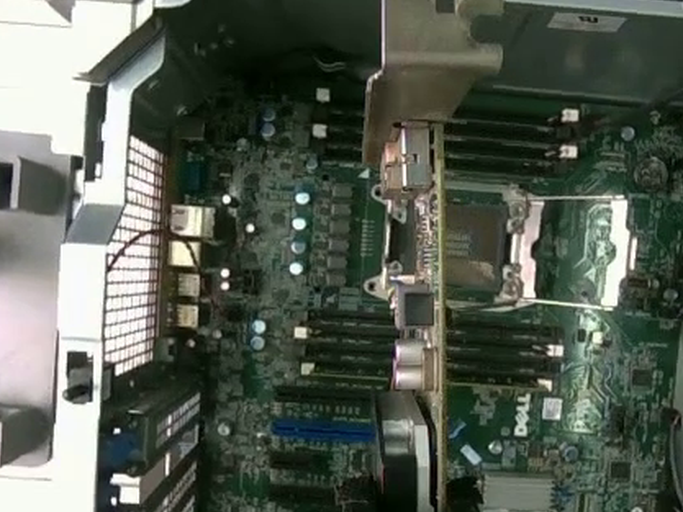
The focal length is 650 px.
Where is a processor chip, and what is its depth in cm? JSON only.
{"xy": [475, 236], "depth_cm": 38.3}
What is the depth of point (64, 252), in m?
0.233
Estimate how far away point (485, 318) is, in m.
0.386
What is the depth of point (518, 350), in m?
0.386
